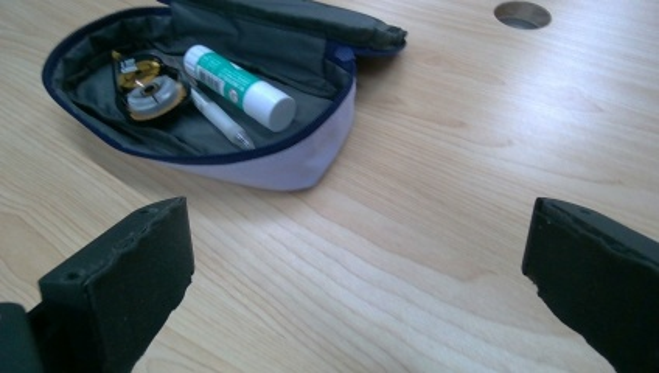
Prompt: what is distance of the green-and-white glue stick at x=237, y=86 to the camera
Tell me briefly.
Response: About 228 millimetres from the camera.

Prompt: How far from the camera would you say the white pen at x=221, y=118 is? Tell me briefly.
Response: Around 227 millimetres.

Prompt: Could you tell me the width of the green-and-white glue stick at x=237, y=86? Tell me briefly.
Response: 23 millimetres

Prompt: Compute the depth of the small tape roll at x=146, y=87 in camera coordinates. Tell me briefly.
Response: 230 millimetres.

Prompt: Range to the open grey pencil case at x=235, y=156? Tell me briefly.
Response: Roughly 180 millimetres from the viewpoint.

